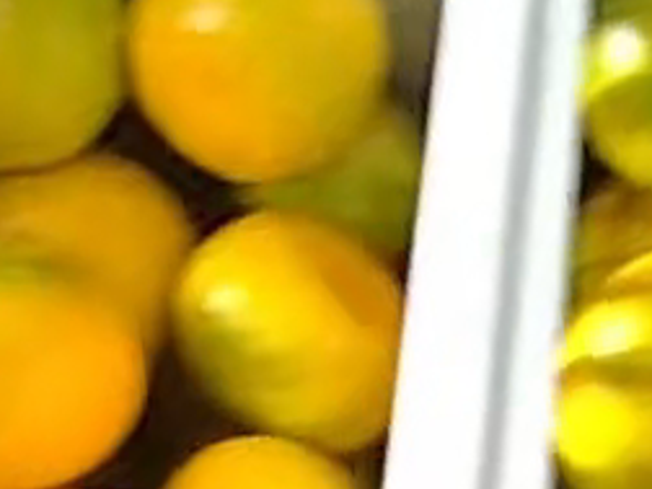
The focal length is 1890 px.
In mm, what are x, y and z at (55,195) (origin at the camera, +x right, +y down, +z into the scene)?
(-70, -13, 488)

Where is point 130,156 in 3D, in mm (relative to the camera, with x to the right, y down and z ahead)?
(-52, -23, 502)

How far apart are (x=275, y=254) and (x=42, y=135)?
2.59 inches

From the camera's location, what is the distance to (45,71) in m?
0.469

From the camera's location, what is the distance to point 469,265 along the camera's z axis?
36.1cm

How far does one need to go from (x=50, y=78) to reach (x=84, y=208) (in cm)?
3.7

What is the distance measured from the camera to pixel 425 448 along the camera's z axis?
1.133ft

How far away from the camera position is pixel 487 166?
1.221 feet

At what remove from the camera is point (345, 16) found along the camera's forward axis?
0.468m

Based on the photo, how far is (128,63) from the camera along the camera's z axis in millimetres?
480

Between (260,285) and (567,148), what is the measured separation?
4.54 inches

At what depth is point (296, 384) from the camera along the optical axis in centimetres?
46.0

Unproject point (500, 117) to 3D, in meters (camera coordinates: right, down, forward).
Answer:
(0.035, -0.025, 0.378)

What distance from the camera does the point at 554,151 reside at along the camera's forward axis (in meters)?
0.377

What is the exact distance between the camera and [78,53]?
472mm
